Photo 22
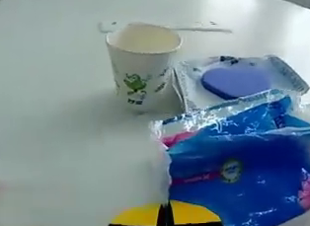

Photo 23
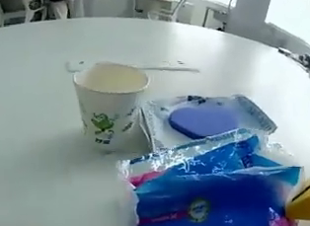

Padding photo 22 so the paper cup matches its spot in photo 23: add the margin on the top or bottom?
top
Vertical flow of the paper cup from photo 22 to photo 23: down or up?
down
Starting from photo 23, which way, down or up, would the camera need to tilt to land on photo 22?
down
